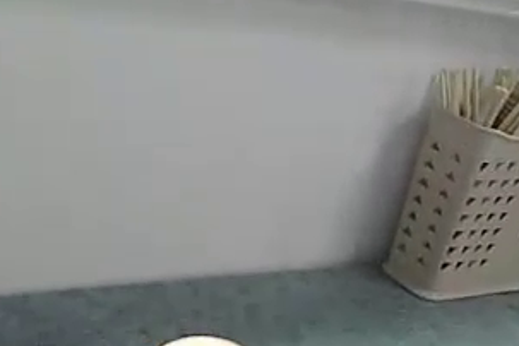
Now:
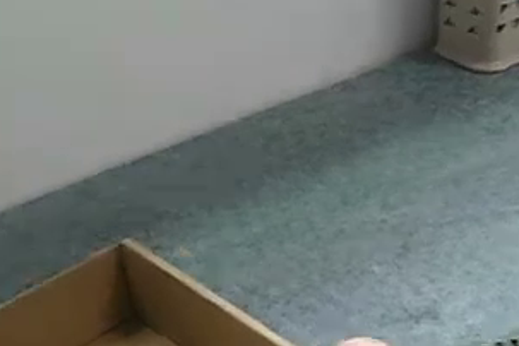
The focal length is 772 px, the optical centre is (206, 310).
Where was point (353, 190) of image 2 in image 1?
out of view
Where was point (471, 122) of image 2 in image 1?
[401, 340]
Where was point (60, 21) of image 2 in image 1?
[61, 150]
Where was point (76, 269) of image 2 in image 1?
out of view
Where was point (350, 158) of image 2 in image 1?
[288, 342]
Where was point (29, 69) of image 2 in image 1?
[20, 183]
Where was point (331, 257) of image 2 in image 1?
out of view
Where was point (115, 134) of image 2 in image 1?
[80, 260]
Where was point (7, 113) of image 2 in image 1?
out of view
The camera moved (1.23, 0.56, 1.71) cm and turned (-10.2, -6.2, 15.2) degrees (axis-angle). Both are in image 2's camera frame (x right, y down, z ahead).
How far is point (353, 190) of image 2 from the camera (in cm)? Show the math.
Same point in image 1: out of view, so can't triangulate
Depth ≈ 50.7 cm
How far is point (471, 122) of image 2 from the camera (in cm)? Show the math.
Same point in image 1: (401, 340)
Lens distortion: small
Corrected for the turn = (401, 340) rotated by (10.2, 6.2, -15.2) degrees = (478, 135)
Shift in y = 135 - 122 = 13 px
Pixels from centre = 135 - 310 = -175 px
Depth = (focal length · move down - pixels from centre · move ahead) / shift = (772 · 0.56 - (-175) · 1.71) / 13 = (432.32 - (-299.25)) / 13 = 731.57 / 13 = 56.3 cm
